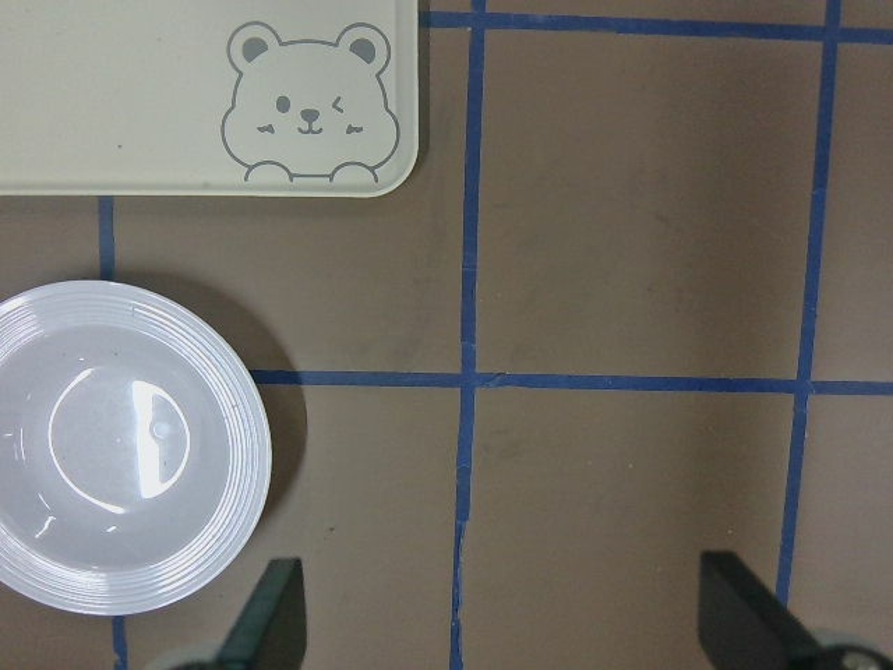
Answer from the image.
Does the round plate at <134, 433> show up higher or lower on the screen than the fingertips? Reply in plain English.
The round plate at <134, 433> is higher in the camera image.
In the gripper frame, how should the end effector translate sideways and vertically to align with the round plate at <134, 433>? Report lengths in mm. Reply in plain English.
It's 229 millimetres left and 41 millimetres down in the gripper's frame.
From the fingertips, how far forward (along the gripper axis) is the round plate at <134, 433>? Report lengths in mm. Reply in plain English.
Close to 282 millimetres.
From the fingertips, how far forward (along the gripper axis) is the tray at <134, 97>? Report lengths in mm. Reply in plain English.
Close to 281 millimetres.
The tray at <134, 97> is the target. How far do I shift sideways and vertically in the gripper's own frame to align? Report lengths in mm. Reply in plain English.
The alignment correction needed for the tray at <134, 97> in the gripper frame is 217 millimetres left and 182 millimetres up.
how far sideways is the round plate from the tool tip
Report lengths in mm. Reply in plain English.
I'd say 229 millimetres left.
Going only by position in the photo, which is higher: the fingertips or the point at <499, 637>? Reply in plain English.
In the photo, the fingertips appear higher than the point at <499, 637>.
